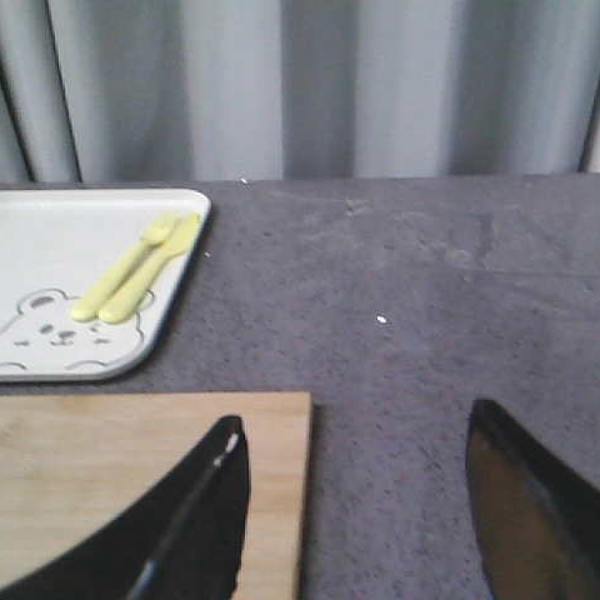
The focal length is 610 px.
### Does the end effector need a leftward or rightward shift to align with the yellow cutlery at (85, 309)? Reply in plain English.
Left!

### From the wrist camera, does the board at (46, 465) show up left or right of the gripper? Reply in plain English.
Confirmed: left.

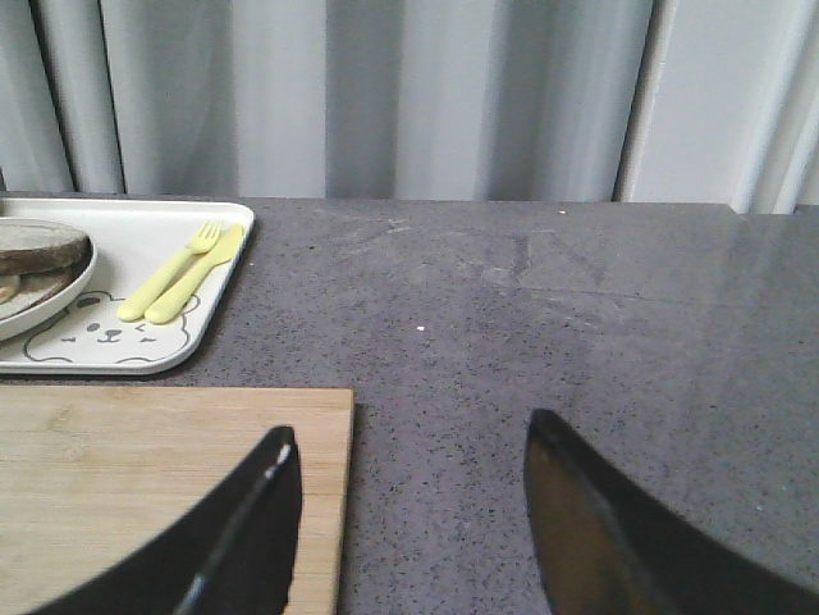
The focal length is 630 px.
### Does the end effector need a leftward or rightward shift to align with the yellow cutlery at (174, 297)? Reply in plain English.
Left!

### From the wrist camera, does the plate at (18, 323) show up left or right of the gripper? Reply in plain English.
Confirmed: left.

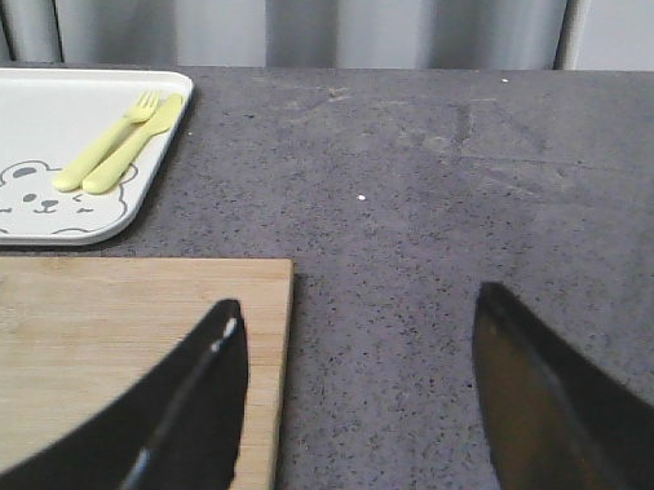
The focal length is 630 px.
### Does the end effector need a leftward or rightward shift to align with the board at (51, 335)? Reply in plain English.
Left!

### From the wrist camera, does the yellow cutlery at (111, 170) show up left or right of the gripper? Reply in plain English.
Confirmed: left.

